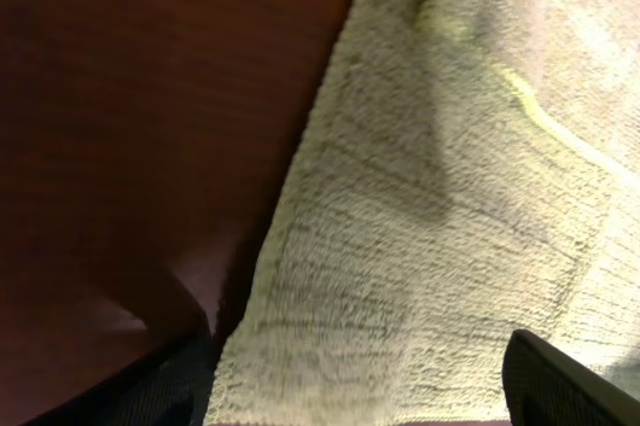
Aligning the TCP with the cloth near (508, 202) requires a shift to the right.
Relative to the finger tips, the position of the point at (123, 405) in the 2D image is lower.
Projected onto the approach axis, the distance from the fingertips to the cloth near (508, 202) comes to 6 centimeters.
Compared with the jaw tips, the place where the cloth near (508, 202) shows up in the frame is higher.
